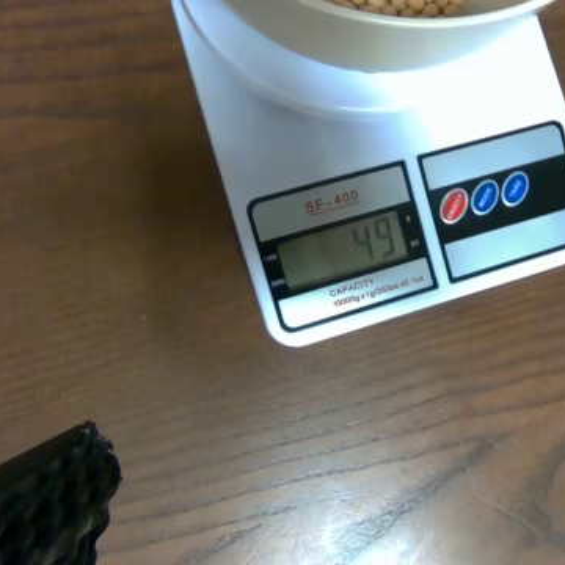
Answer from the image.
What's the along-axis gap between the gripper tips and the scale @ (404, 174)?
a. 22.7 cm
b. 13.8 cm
b.
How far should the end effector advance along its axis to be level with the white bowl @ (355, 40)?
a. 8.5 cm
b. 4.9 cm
a.
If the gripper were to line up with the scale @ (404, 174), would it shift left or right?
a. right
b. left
a.
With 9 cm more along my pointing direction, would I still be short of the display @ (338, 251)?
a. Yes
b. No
a.
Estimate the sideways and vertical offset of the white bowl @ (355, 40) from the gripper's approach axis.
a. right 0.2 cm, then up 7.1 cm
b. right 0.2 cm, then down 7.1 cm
a.
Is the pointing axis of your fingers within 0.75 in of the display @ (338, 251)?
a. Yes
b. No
a.
